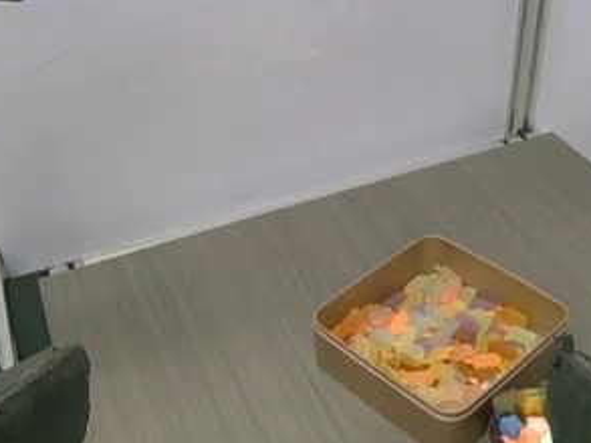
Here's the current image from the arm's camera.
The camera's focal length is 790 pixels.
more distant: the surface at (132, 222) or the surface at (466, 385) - the surface at (132, 222)
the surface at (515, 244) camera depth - 90.0 centimeters
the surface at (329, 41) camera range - 97.0 centimeters
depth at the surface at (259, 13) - 92.0 centimeters
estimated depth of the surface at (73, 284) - 91.0 centimeters
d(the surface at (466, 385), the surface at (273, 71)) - 45.0 centimeters
